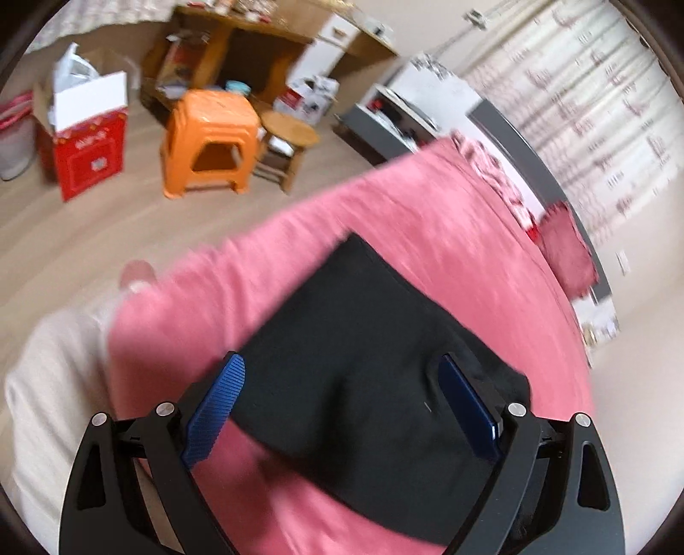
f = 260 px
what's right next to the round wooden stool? an orange plastic stool
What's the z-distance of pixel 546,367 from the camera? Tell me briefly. 45.8 centimeters or so.
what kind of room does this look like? a bedroom
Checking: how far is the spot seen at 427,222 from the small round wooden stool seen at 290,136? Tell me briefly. roughly 65.3 centimeters
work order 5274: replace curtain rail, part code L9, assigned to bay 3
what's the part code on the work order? L9
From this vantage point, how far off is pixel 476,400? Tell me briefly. Roughly 7.4 centimeters from the viewpoint.
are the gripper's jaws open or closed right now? the gripper is open.
